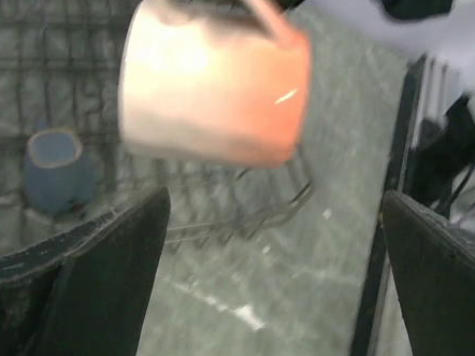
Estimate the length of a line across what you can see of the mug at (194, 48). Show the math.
True size ≈ 9.1 cm
Opposite edges: (126, 43), (310, 59)
Size in the image = sqrt((310 - 126)^2 + (59 - 43)^2) = 185 px
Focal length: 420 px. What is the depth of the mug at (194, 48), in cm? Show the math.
Depth = focal length * true size / size in the image = 420 * 9.1 / 185 = 20.7 cm
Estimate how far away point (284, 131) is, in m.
0.218
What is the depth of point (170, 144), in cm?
22.2
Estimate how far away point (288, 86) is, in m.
0.212
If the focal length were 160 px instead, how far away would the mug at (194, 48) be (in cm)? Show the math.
Depth = focal length * true size / size in the image = 160 * 9.1 / 185 = 7.9 cm
